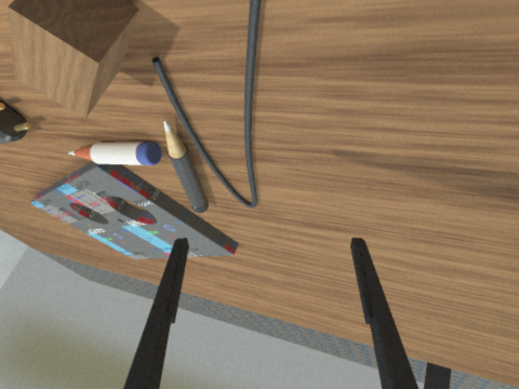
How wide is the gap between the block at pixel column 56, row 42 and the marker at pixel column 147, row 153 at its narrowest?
5.5 centimetres
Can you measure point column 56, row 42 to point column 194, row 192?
14.2 centimetres
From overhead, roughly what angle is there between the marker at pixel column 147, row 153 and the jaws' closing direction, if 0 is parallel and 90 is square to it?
24°
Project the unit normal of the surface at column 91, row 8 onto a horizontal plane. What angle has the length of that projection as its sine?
90°
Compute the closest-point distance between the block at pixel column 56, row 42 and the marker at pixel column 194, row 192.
3.2 centimetres
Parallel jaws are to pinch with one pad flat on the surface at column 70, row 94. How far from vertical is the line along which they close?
0°
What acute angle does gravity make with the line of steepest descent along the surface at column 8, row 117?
1°
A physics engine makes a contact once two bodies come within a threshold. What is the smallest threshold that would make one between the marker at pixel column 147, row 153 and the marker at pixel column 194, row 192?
1.0 centimetres
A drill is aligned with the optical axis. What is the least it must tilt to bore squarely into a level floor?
64°
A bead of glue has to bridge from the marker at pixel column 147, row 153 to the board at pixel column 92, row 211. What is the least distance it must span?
0.4 centimetres
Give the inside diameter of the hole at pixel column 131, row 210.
4.8 centimetres
